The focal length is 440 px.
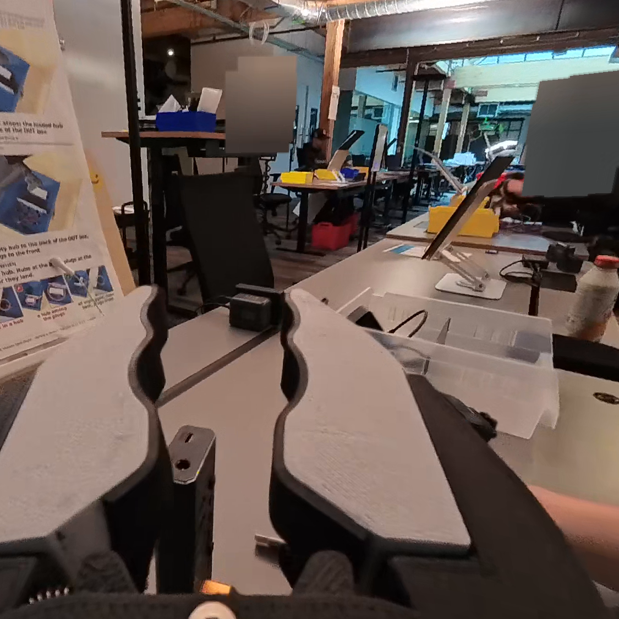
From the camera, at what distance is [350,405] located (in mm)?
88

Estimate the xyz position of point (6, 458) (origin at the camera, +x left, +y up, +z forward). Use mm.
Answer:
(51, -25, 65)

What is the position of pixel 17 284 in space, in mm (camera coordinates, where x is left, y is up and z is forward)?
(285, 23, 385)

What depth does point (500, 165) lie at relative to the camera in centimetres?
129.8

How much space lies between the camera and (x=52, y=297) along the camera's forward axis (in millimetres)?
415

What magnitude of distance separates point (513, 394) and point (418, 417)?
0.569 m

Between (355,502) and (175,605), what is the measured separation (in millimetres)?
31

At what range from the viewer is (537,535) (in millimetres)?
70

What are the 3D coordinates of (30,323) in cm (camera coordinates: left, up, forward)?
(27.3, -1.4, 38.8)

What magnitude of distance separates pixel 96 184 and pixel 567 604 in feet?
1.791

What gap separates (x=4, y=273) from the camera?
1.232ft

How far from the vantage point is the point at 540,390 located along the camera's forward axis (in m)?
0.591

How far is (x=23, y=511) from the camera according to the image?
0.058 metres

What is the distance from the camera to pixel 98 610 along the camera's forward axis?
1.84 inches

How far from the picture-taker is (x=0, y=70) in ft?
1.277
